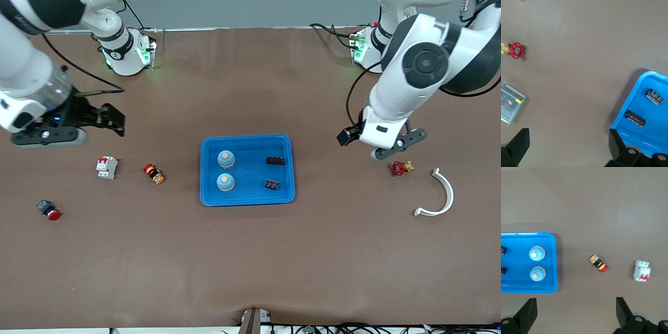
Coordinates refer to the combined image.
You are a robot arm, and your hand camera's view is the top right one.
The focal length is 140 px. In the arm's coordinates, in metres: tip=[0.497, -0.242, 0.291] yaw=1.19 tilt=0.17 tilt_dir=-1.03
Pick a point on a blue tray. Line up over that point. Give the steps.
Blue tray: at (646, 80)
Going straight down, the gripper lands at: (583, 83)
Offset right in the image ≈ 0.200 m
Offset up in the image ≈ 0.013 m
Image right, in the arm's axes = (cos(yaw), sin(yaw)) = (cos(1.19), sin(1.19)) = (0.372, 0.928)
Image up, in the arm's axes = (-sin(yaw), cos(yaw)) = (-0.928, 0.372)
Move = offset right * image right + offset up * image up = 0.200 * (0.372, 0.928) + 0.013 * (-0.928, 0.372) = (0.062, 0.190) m
Target = tip + move = (0.497, -0.242) + (0.062, 0.190) = (0.559, -0.052) m
Length of the move = sqrt(0.062^2 + 0.190^2) = 0.200 m
Already lined up (within 0.02 m)? 0.200 >= 0.02, so no
